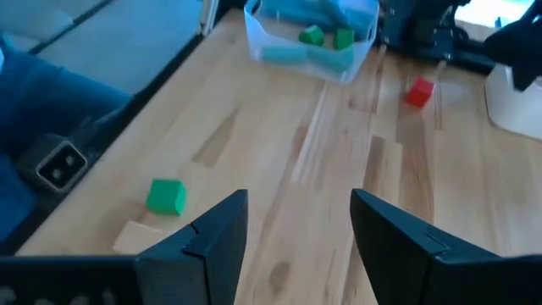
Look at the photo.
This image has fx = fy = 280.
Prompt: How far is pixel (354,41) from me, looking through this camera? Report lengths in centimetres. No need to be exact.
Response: 50

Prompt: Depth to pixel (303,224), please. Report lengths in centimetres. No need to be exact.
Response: 31

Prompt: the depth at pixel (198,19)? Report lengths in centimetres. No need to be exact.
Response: 50

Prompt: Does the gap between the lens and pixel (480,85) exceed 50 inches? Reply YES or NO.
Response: NO

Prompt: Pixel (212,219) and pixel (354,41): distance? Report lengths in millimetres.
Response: 498

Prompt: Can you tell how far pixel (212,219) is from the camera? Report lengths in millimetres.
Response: 78

